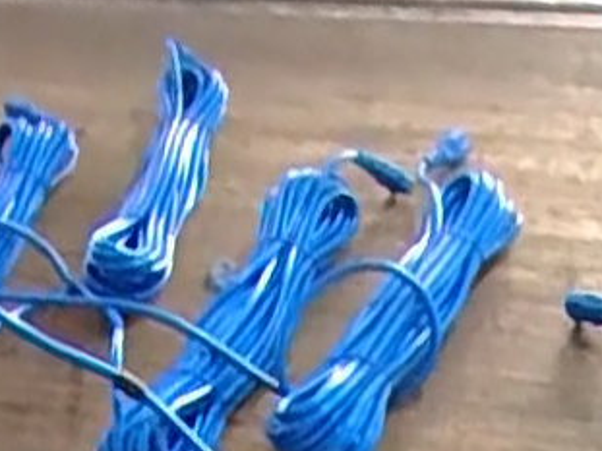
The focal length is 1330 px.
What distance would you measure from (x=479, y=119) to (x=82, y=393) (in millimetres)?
550

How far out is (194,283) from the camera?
111.2 centimetres

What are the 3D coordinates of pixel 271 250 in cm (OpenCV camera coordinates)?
(-2.3, 2.0, 106.8)

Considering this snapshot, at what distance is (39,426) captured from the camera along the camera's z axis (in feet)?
3.21

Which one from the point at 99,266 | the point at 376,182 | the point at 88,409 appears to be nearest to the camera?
the point at 88,409

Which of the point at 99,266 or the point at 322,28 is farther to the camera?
the point at 322,28

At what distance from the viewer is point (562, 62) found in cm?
147.7

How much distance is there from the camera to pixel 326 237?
1.09m

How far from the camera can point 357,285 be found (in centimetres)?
101.4

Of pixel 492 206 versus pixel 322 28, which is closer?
pixel 492 206

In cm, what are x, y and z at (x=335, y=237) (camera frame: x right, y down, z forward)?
(2.9, 1.0, 109.6)

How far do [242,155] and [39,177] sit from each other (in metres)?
0.20

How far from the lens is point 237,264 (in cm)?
108.5

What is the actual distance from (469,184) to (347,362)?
24.9 centimetres

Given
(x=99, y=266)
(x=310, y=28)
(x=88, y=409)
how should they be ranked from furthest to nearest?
(x=310, y=28)
(x=99, y=266)
(x=88, y=409)

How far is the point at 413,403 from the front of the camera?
96.4 centimetres

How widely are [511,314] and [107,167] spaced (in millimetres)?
578

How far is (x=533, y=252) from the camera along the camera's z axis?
43.01 inches

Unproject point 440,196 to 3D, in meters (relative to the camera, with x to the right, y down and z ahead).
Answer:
(0.115, -0.024, 1.096)

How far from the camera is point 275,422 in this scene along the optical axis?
90.1cm

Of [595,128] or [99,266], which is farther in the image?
[595,128]

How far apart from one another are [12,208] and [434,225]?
1.304 feet

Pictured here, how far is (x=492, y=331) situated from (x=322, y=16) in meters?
0.65
